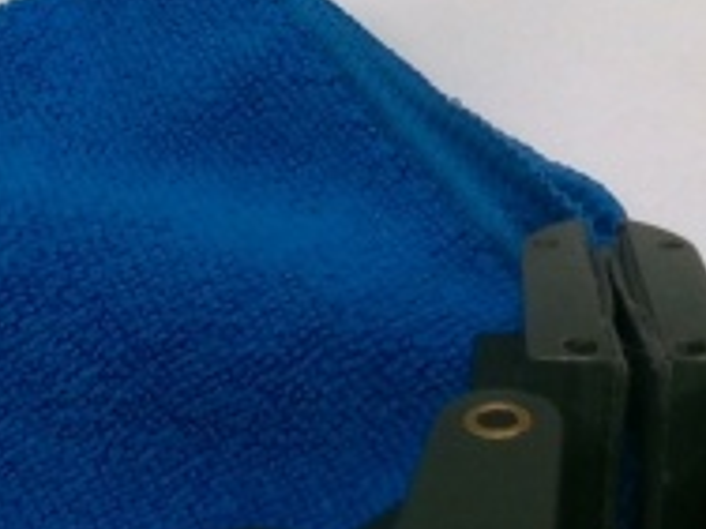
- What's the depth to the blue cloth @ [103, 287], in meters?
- 0.143 m
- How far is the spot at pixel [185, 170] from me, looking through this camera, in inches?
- 6.6 in
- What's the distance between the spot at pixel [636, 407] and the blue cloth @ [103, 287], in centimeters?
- 9.3 cm
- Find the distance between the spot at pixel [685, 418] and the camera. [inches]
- 2.9 in
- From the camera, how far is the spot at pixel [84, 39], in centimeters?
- 18.3 cm
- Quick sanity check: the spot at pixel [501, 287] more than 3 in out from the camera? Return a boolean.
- true
